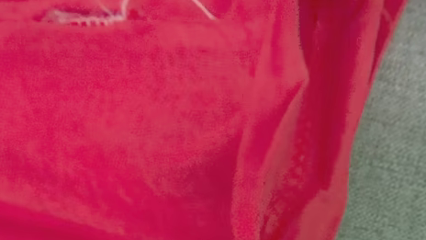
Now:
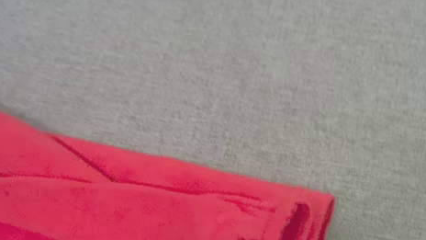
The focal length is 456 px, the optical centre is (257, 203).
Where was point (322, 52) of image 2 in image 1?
out of view
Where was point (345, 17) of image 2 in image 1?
out of view
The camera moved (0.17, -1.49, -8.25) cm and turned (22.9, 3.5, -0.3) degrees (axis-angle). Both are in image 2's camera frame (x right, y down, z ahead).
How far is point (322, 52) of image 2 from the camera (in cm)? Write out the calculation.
In image 1: out of view, so can't triangulate
Depth by eye ≈ 21.9 cm
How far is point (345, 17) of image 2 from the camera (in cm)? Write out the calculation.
In image 1: out of view, so can't triangulate
Depth by eye ≈ 22.6 cm
